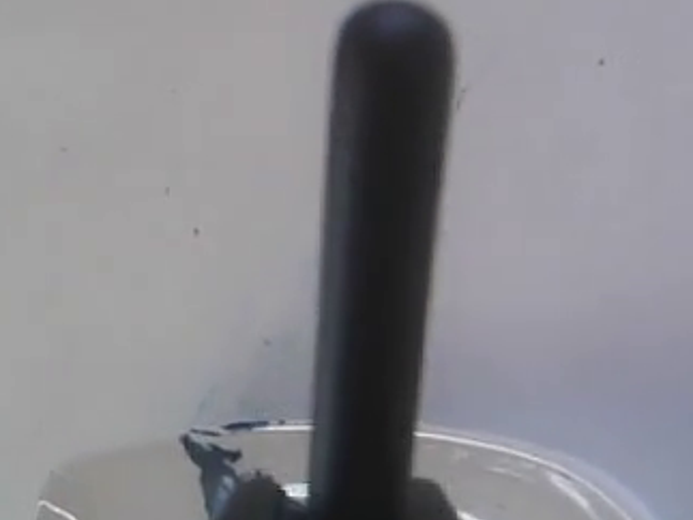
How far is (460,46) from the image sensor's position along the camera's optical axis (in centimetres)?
24.9

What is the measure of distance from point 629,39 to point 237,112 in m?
0.132

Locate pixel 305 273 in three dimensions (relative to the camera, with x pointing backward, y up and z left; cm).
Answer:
(-28.2, -0.4, 1.1)

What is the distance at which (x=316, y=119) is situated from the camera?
0.286 m

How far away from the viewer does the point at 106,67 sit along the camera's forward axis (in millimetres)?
373

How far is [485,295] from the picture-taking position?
0.236 meters

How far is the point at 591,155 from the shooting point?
0.220 m

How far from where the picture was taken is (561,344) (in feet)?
0.723

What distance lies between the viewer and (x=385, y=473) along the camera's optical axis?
0.100 m

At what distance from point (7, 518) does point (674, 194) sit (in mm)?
294

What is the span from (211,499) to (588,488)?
123 millimetres

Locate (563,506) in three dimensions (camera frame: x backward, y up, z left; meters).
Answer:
(-0.203, -0.047, -0.041)

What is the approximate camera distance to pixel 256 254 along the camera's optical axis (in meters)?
0.300

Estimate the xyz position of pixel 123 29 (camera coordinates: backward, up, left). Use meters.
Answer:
(-0.367, 0.080, 0.077)

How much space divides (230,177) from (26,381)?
14.1 centimetres

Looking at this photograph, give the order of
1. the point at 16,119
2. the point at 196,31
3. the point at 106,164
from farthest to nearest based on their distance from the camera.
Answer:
the point at 16,119 → the point at 106,164 → the point at 196,31

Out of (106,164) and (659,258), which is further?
(106,164)

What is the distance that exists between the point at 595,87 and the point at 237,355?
0.433ft

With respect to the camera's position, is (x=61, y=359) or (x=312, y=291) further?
(x=61, y=359)

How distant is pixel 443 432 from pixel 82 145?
20.2 cm

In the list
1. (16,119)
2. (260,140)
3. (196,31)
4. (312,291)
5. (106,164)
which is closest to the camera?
(312,291)

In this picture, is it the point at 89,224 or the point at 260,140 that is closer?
the point at 260,140

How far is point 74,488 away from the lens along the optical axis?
0.313 meters
